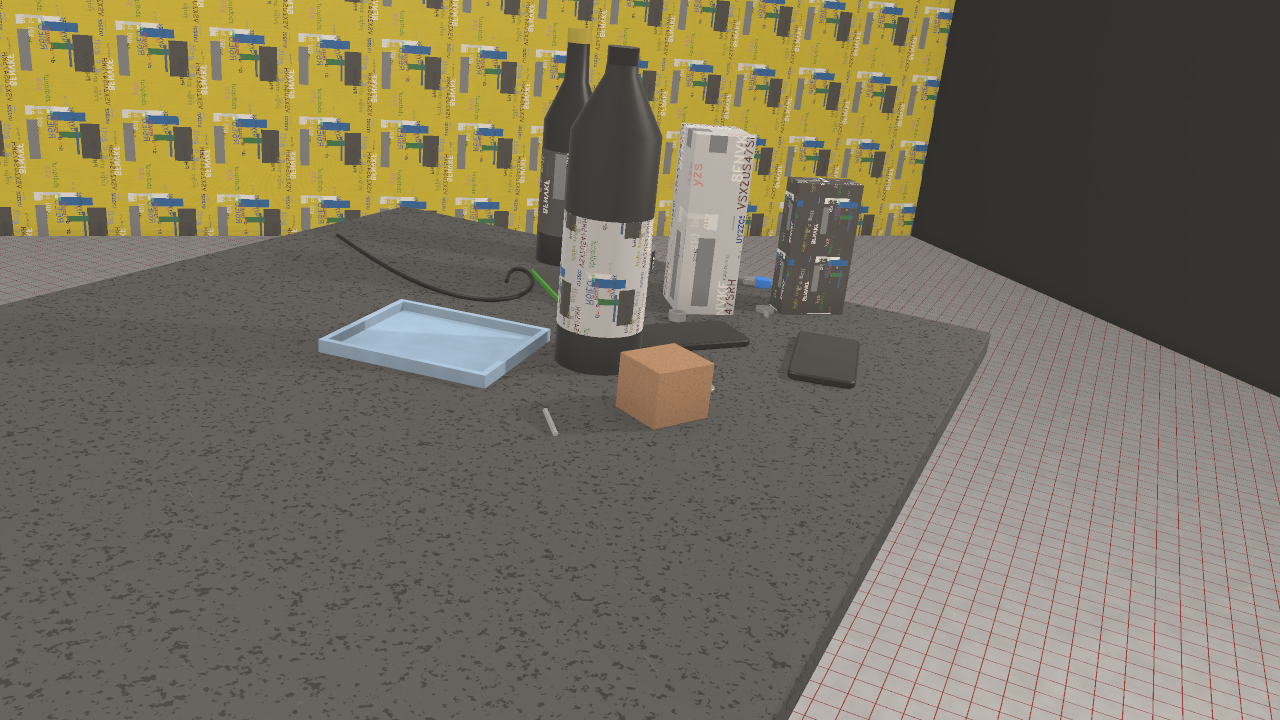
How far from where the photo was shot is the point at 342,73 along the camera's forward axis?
4.213 m

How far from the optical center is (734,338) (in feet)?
3.849

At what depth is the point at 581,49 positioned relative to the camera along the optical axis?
133.4cm

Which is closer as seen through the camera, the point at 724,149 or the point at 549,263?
the point at 724,149

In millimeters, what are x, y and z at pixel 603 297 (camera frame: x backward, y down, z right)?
(-1023, -60, -35)

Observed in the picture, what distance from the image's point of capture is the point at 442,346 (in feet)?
3.533

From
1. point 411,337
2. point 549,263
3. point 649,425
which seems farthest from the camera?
point 549,263

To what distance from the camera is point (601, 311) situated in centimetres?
102.8

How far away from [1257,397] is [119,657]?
3870 mm

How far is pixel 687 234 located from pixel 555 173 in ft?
0.770

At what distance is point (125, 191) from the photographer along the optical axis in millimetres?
4079

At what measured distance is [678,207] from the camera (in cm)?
126.3

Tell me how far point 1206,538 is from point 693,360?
2157 mm

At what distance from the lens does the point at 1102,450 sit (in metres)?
3.054

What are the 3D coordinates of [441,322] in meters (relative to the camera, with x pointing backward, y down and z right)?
(-1.145, -0.040, -0.214)

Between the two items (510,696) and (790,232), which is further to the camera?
(790,232)

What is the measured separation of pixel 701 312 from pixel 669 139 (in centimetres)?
368.1
